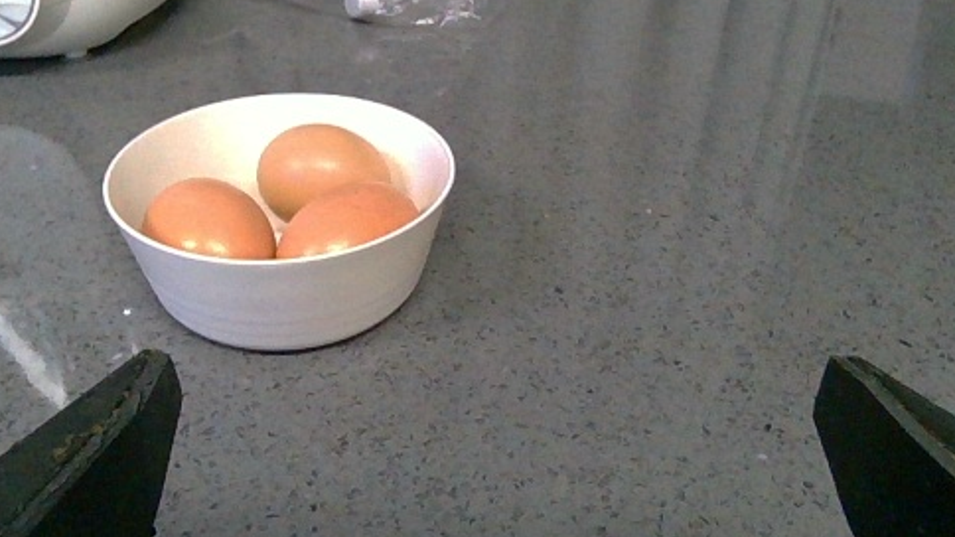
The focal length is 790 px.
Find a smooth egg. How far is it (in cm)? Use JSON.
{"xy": [202, 214], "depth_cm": 25.5}
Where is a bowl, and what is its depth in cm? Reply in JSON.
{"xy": [275, 303], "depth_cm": 23.4}
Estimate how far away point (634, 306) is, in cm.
28.4
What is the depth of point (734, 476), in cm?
21.9
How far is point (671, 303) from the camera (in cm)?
28.6
